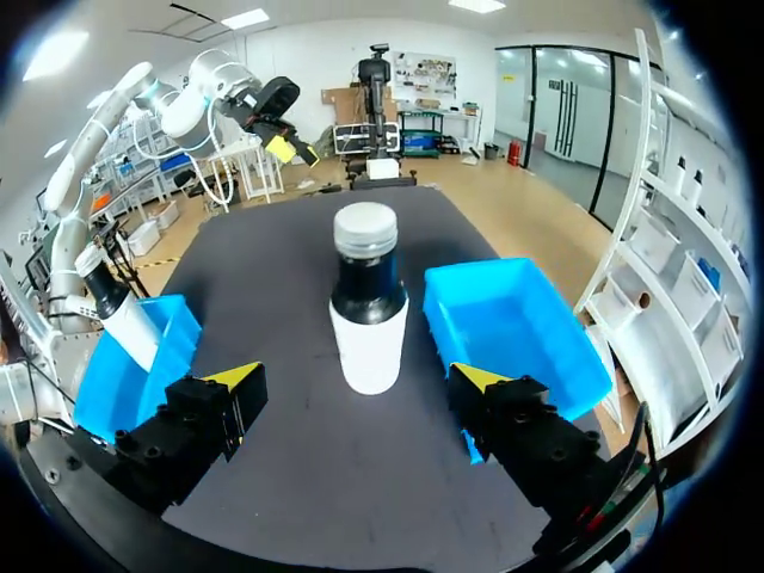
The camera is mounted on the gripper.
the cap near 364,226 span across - 0.038 m
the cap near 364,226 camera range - 0.149 m
